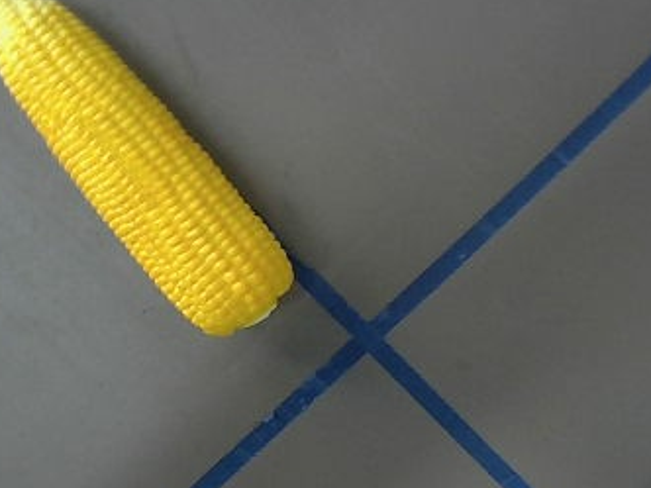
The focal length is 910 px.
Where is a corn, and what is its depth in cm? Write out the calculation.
Position in the image: (150, 181)
Opposite edges: (71, 176), (161, 102)
Span in the image = sqrt((161 - 71)**2 + (176 - 102)**2) = 117 px
Physical span ~ 4.6 cm
Distance from the camera = focal length * physical span / span in the image = 910 * 4.6 / 117 = 35.8 cm
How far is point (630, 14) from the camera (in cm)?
40.2
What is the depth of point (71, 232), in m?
0.407
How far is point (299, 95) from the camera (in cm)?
40.1
